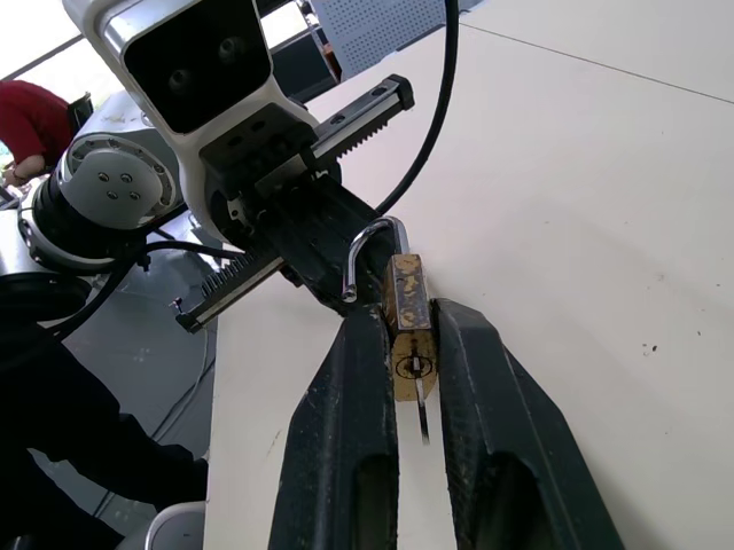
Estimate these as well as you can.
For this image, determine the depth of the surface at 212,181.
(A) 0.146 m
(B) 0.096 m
(A) 0.146 m
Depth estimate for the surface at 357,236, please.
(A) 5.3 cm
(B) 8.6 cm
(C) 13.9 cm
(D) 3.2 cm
(C) 13.9 cm
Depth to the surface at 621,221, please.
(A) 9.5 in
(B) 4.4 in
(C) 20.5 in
(A) 9.5 in
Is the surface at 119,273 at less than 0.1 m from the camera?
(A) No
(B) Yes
(A) No
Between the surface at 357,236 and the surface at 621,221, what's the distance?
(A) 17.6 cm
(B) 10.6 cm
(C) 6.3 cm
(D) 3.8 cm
(A) 17.6 cm
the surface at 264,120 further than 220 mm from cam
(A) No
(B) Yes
(A) No
